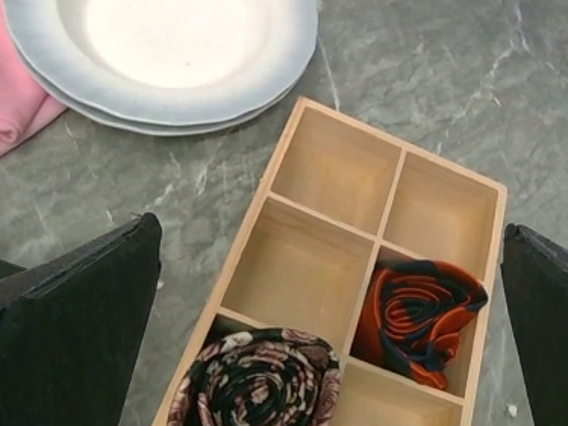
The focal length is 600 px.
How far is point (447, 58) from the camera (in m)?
0.543
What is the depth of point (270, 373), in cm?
31.8
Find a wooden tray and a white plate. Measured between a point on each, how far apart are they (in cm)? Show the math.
Wooden tray: at (350, 197), depth ≈ 43.3 cm
White plate: at (152, 5), depth ≈ 43.7 cm
Difference in the image plane ≈ 20.4 cm
Depth difference = 43.7 - 43.3 = 0.4 cm
Distance = √(difference in the image plane² + depth difference²) = √(20.4² + 0.4²) = 20.4 cm
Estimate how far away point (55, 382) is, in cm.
9.8
